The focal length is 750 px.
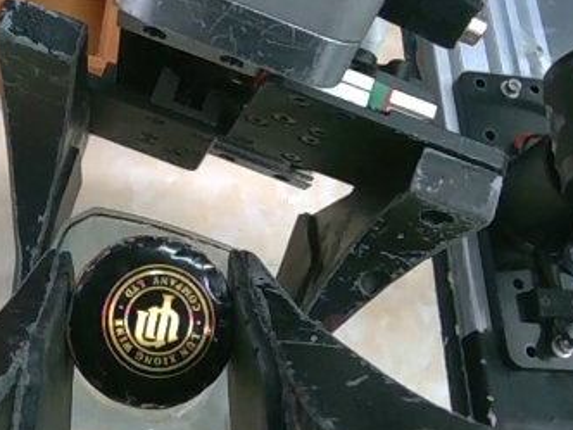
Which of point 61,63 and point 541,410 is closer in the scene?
point 61,63

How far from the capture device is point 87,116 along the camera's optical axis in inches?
8.49

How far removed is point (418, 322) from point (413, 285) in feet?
0.072

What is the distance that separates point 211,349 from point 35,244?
0.342 ft

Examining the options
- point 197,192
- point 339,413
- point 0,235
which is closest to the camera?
point 339,413

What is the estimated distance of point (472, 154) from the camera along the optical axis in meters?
0.179

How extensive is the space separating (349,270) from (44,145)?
87mm

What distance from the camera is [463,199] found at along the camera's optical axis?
177 millimetres

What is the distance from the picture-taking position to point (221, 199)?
446 mm

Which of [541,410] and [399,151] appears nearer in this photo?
[399,151]

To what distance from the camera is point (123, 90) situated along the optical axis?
0.213 metres

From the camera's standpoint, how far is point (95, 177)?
0.425 m

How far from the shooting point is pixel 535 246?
477mm

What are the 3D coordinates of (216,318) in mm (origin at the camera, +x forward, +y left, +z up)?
(127, 12, -17)

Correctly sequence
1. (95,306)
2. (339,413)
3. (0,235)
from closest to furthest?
1. (339,413)
2. (95,306)
3. (0,235)

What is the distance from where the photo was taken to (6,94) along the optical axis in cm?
17.5

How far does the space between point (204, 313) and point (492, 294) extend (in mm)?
373

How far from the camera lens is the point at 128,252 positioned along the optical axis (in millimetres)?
127

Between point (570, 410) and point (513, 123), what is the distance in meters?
0.183

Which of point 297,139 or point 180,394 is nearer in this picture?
point 180,394

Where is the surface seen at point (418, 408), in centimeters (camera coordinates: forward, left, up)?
(8.1, -1.3, -2.0)

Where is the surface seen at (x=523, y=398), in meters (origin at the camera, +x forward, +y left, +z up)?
(0.457, -0.131, -0.103)
